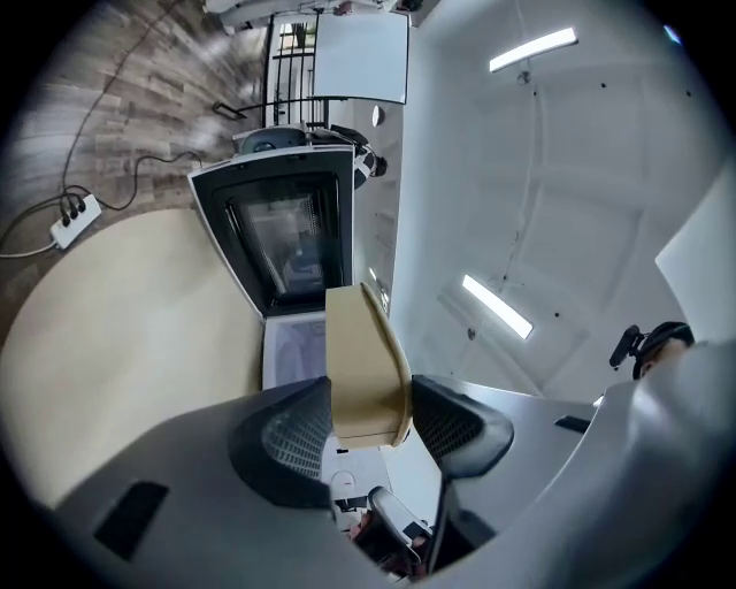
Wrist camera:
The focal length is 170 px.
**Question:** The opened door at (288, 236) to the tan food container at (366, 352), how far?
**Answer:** 26.5cm

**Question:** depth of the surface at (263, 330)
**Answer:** 42.0cm

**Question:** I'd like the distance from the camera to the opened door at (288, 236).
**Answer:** 28.0cm

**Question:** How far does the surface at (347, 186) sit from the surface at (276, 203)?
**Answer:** 11.2cm

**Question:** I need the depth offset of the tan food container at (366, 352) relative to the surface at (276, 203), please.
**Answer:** -12.9cm

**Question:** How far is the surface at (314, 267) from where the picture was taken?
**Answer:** 34.0cm

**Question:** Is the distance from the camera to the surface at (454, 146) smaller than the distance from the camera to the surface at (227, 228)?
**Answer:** nope

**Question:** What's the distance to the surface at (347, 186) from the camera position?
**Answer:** 22.7cm

